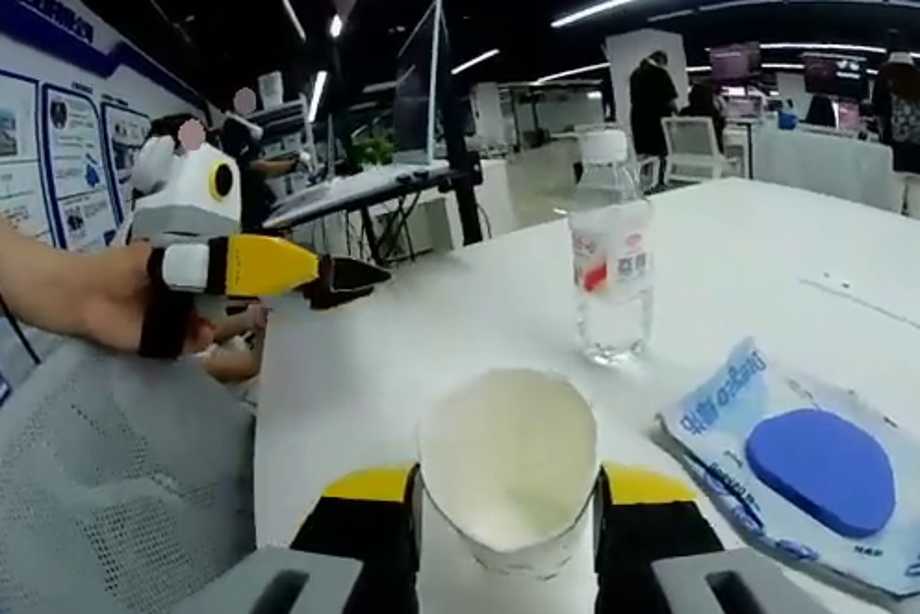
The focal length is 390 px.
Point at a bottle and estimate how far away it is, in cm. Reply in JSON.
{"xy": [611, 214], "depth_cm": 24.5}
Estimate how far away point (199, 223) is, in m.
0.188
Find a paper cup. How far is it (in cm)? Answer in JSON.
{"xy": [520, 485], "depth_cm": 10.3}
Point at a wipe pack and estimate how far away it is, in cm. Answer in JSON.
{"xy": [742, 438], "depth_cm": 19.5}
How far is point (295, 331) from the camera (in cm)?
45.1
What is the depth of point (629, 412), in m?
0.249
